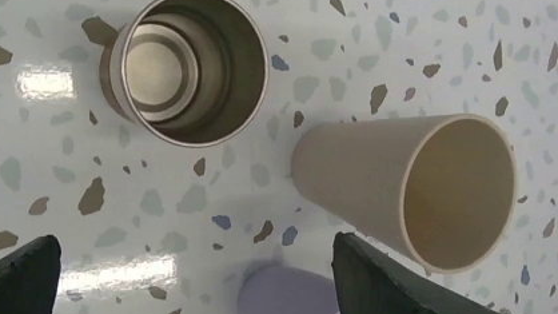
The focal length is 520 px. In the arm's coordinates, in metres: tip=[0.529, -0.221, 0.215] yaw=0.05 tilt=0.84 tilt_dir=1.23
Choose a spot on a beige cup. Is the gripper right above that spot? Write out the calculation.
Beige cup: pixel (426, 185)
Where the gripper would land: (88, 169)
Error right in the image ≈ 0.204 m
Error up in the image ≈ -0.011 m
Image right, in the arm's axes = (cos(yaw), sin(yaw)) = (cos(0.05), sin(0.05)) = (0.999, 0.050)
Image up, in the arm's axes = (-sin(yaw), cos(yaw)) = (-0.050, 0.999)
Move = error right * image right + error up * image up = 0.204 * (0.999, 0.050) + (-0.011) * (-0.050, 0.999) = (0.204, -0.001) m
Target = tip + move = (0.529, -0.221) + (0.204, -0.001) = (0.733, -0.222) m
Distance to move = sqrt(0.204^2 + (-0.001)^2) = 0.204 m
Lined up (within 0.02 m)? 0.204 >= 0.02, so no
